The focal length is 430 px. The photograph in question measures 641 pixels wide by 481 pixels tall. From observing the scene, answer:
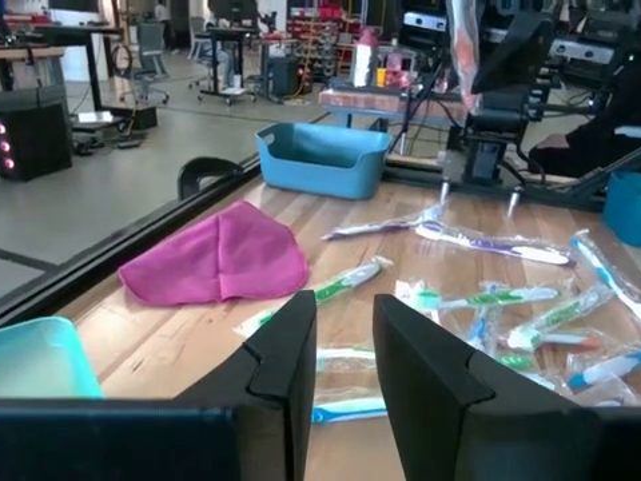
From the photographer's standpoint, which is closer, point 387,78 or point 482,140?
point 482,140

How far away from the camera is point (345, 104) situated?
1.773m

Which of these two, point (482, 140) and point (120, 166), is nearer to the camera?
point (482, 140)

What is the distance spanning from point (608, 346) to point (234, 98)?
5506 mm

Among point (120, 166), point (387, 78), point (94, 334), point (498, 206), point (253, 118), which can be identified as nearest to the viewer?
point (94, 334)

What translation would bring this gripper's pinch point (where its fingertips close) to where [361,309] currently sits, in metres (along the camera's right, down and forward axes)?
(0.032, 0.044, 0.299)

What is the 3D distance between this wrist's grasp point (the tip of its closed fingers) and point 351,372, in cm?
23.2

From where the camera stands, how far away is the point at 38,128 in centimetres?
319.3

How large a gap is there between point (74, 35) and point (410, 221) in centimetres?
392.2

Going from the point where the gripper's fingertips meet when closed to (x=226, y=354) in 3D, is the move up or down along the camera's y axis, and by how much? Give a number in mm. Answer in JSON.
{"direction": "down", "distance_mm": 70}

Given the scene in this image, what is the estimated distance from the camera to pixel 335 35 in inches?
196.28

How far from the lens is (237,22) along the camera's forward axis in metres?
5.008

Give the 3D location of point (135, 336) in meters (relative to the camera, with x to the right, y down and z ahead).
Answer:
(-0.153, 0.079, 0.350)

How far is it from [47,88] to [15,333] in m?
3.917

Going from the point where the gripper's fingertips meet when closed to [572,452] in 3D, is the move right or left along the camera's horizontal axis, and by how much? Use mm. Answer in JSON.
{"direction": "right", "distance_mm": 16}

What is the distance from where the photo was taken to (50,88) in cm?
338.7

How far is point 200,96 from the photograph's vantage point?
5587 millimetres

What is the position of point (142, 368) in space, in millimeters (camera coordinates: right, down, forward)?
(-134, 96, 317)

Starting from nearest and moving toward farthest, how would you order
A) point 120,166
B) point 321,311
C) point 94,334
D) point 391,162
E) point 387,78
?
1. point 94,334
2. point 321,311
3. point 391,162
4. point 387,78
5. point 120,166

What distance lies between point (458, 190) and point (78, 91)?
485.8cm

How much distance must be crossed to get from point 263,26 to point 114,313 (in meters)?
5.382

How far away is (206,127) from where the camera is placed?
4.775m

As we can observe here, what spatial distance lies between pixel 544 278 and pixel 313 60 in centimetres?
511.6

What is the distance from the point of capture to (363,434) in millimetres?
279

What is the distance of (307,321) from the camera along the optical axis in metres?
0.088

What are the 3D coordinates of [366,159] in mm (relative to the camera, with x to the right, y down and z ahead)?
(66, -117, 633)

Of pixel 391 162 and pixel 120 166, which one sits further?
pixel 120 166
